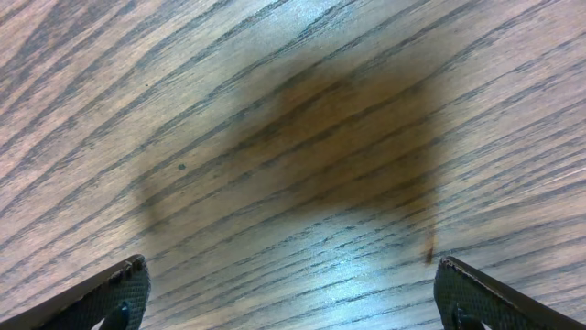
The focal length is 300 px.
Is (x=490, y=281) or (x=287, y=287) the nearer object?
(x=490, y=281)

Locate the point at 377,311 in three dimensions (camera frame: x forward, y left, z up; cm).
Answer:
(11.1, -3.3, -5.5)

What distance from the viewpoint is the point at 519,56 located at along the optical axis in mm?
82

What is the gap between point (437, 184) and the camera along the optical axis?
9.5 cm

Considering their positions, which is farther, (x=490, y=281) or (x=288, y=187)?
(x=288, y=187)

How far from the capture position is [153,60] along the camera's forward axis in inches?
3.62

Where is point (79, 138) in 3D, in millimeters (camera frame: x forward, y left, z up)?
(102, 73, 9)

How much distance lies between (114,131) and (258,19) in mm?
61

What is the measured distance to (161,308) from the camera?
4.71 inches

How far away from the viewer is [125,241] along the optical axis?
4.42 inches

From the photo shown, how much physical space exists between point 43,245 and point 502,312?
0.15m

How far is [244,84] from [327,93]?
26mm

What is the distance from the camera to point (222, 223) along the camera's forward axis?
106mm

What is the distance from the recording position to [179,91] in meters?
0.09

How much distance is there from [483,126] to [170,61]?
9.7 centimetres

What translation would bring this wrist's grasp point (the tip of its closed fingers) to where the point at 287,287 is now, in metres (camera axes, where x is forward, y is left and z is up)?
(0.016, 0.001, -0.011)

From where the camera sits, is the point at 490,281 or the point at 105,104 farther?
the point at 105,104

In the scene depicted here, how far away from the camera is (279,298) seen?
113 mm

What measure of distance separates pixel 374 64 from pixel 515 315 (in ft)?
0.23

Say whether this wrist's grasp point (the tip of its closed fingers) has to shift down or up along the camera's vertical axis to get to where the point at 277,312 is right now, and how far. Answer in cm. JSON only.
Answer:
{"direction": "down", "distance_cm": 2.3}

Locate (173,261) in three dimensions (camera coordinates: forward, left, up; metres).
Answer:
(0.113, 0.045, -0.037)

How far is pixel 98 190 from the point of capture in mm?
107

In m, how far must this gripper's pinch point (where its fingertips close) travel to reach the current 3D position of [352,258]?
0.02

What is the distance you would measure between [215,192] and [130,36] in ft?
0.18

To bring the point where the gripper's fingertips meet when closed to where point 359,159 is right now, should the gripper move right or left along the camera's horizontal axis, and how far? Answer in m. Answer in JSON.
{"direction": "right", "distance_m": 0.022}
